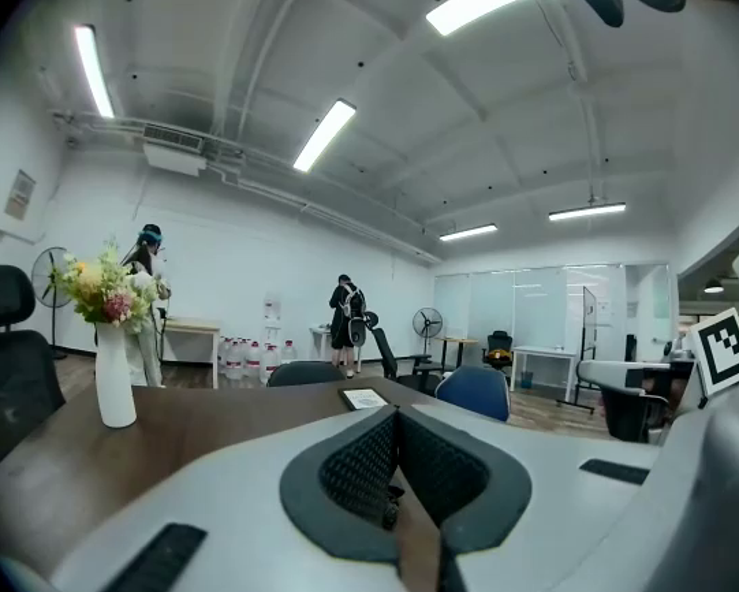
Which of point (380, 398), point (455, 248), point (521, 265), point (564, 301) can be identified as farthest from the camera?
point (455, 248)

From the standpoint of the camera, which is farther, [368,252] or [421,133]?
[368,252]

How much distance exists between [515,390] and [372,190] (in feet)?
14.149

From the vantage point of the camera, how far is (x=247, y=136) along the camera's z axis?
2.369m

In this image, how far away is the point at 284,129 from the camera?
7.664 ft

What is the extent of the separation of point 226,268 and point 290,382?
2591 mm

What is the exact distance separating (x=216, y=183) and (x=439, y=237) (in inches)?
153.02

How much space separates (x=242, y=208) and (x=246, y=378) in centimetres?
244.4

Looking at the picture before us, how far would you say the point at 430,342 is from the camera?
4698 millimetres

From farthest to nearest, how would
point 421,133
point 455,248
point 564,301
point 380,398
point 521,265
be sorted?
point 455,248
point 521,265
point 564,301
point 421,133
point 380,398

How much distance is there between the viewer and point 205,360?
250.7 cm

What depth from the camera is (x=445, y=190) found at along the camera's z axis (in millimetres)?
3563

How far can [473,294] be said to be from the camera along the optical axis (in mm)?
4228

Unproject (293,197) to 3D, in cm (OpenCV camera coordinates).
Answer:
(-111.6, -141.3, 278.7)

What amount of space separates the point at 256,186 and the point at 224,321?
6.270 ft

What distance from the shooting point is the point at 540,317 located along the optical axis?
10.123 feet

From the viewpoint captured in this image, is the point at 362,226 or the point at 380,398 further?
the point at 362,226

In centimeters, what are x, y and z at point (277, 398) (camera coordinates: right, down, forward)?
(-30.4, 33.0, 61.1)

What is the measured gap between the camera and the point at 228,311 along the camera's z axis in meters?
2.703

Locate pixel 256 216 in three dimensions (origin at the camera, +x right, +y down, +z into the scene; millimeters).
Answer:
(-1766, -1225, 2950)

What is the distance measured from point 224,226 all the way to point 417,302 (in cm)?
418.2

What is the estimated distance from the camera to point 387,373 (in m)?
1.783
